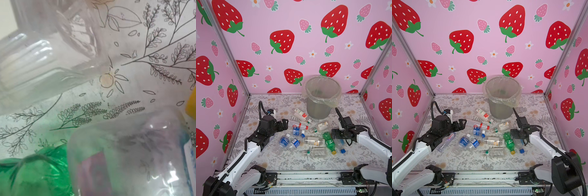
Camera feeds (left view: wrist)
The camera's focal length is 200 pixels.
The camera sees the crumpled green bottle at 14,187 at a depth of 12.0 centimeters.
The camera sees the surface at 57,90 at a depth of 15.7 centimeters.
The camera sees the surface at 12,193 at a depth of 12.0 centimeters.
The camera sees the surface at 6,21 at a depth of 10.4 centimeters.
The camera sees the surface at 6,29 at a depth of 10.4 centimeters.
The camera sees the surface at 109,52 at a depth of 16.0 centimeters.
